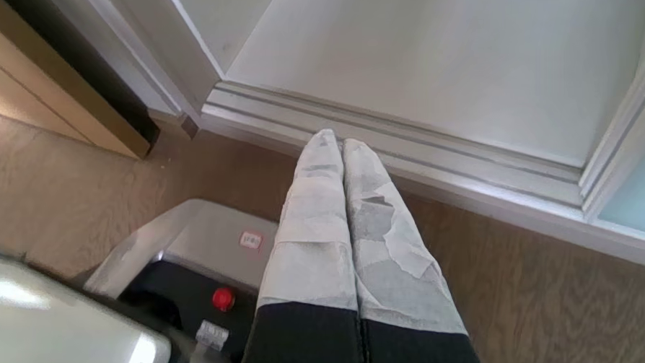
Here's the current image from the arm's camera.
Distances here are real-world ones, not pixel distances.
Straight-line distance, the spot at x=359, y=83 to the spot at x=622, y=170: 49.3 centimetres.
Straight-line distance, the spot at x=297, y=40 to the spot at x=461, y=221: 52.1 centimetres.
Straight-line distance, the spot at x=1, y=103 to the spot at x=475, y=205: 112.7 centimetres.
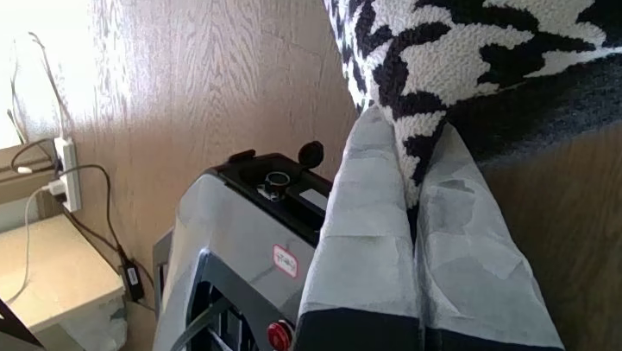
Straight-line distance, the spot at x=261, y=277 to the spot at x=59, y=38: 115.6 centimetres.
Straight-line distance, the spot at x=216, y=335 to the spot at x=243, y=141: 34.3 centimetres.
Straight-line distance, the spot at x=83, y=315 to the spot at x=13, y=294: 18.0 centimetres.
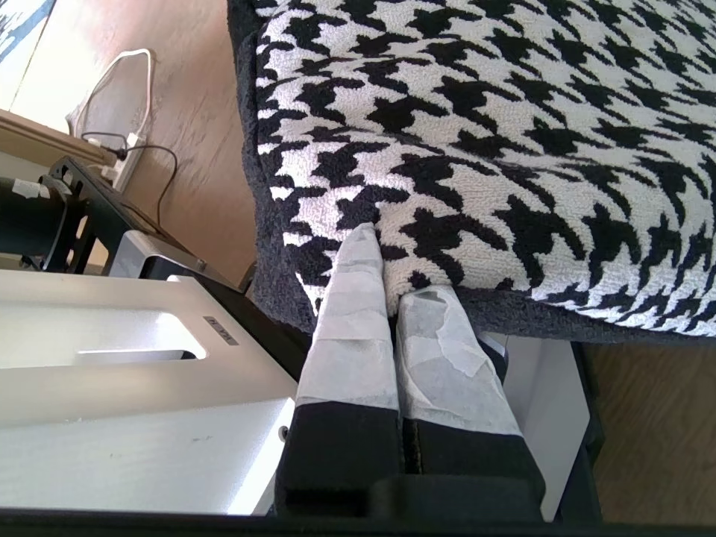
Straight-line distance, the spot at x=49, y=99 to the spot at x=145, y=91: 66.1 centimetres.
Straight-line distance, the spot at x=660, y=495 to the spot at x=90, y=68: 195.9 centimetres.
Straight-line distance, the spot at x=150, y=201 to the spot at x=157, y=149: 15.2 centimetres.
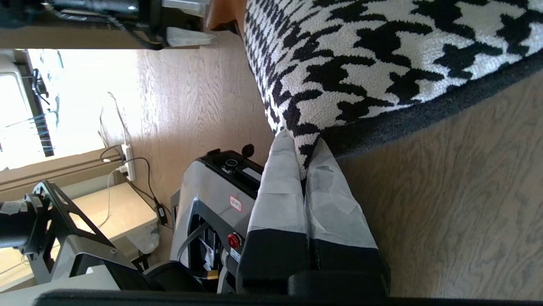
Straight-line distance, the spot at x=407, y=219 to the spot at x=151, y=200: 132.9 centimetres.
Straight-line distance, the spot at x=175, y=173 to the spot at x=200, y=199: 68.5 centimetres.
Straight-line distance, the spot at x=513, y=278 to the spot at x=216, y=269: 61.2 centimetres.
